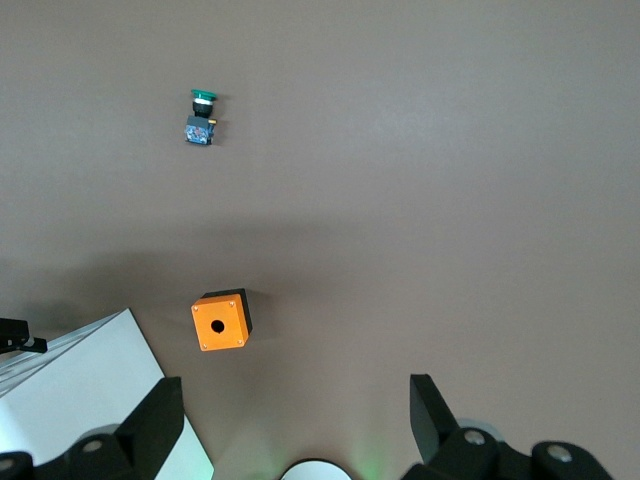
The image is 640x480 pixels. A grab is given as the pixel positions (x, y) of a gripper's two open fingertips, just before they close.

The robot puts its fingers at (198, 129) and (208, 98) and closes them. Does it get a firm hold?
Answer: No

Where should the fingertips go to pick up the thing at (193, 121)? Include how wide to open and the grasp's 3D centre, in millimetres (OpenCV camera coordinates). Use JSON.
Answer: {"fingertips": [[187, 114], [223, 123]], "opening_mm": 59, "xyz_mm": [-183, -192, 602]}

